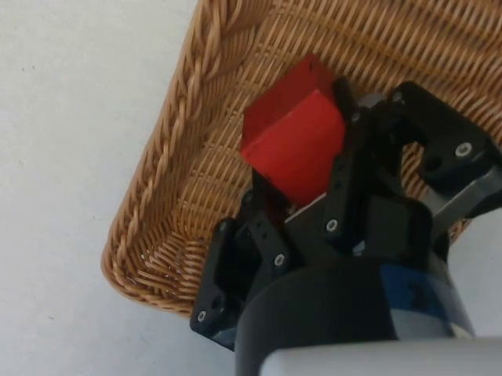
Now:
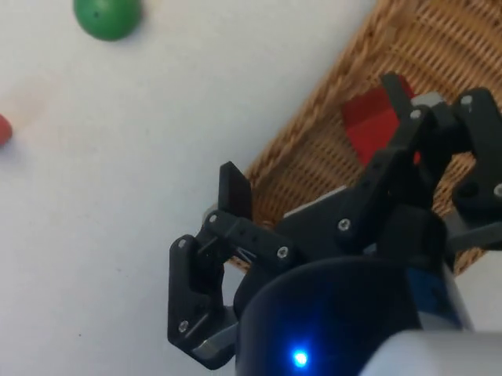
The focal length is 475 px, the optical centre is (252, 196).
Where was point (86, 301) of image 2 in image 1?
[30, 353]
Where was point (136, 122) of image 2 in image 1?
[3, 156]
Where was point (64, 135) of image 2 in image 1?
out of view
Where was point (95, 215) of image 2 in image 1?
[1, 265]
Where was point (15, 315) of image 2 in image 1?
out of view
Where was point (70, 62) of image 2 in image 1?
out of view
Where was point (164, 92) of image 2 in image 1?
[20, 114]
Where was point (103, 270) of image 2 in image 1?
[35, 320]
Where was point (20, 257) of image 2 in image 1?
out of view
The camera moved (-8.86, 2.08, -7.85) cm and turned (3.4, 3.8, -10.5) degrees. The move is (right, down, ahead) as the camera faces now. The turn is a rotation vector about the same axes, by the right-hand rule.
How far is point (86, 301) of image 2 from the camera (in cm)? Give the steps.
Match in image 1: (30, 353)
Lens distortion: small
Without the rotation = (30, 353) rotated by (-3.4, -3.8, 10.5) degrees = (-44, 342)
Parallax in x = -44 − 86 = -130 px
Pixels from centre = -44 − 252 = -296 px
Depth = (focal length × move right − pixels from centre × move ahead) / parallax = (475 × (-8.86) − (-296) × (-7.85)) / (-130) = (-4208.5 − 2323.6) / (-130) = -6532.1 / (-130) = 50.2 cm
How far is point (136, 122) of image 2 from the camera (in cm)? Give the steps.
Match in image 1: (3, 156)
Lens distortion: small
Without the rotation = (3, 156) rotated by (-3.4, -3.8, 10.5) degrees = (-27, 134)
Parallax in x = -27 − 136 = -163 px
Pixels from centre = -27 − 252 = -279 px
Depth = (focal length × move right − pixels from centre × move ahead) / parallax = (475 × (-8.86) − (-279) × (-7.85)) / (-163) = (-4208.5 − 2190.15) / (-163) = -6398.65 / (-163) = 39.3 cm
